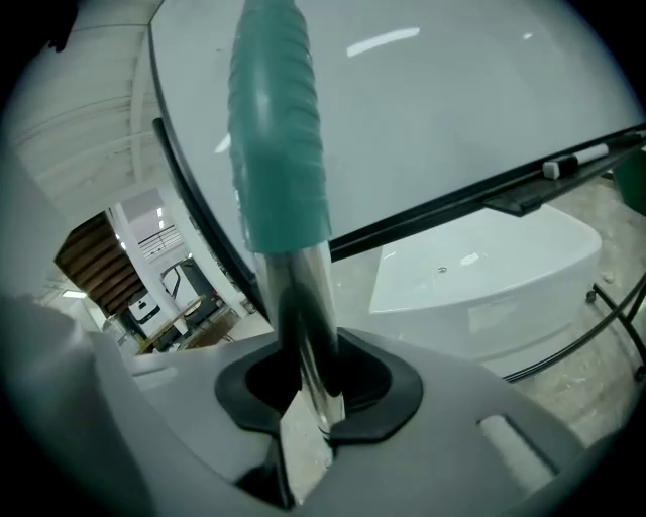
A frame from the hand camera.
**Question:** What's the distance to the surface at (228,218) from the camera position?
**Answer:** 0.159 meters

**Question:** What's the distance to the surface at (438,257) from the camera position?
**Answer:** 0.389 meters

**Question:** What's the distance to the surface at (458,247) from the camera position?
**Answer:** 0.374 meters

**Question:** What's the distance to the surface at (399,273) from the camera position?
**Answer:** 0.432 meters

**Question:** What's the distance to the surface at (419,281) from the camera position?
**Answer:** 0.362 meters

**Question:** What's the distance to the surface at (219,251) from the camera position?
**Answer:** 0.181 meters

